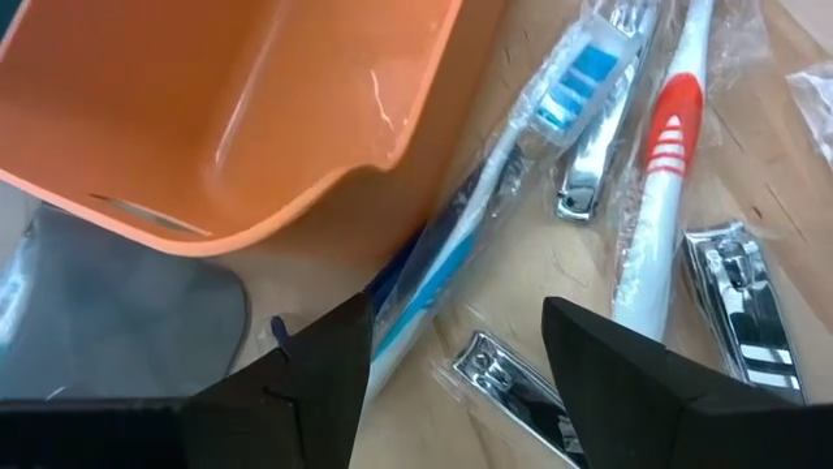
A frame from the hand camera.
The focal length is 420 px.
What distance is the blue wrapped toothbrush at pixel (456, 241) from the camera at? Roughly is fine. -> 15 centimetres
